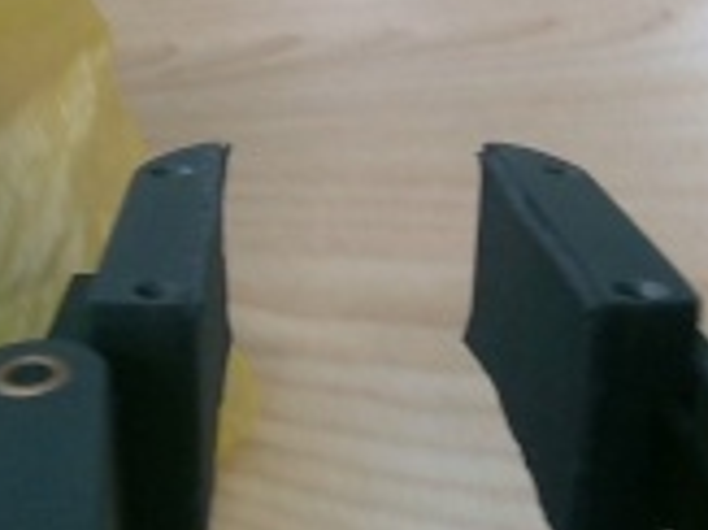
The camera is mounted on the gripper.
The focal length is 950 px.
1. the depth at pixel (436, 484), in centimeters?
Roughly 19.8cm.
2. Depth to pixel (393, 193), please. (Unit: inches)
That's 10.0in.
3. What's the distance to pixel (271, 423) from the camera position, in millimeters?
The camera is 218mm from pixel (271, 423).
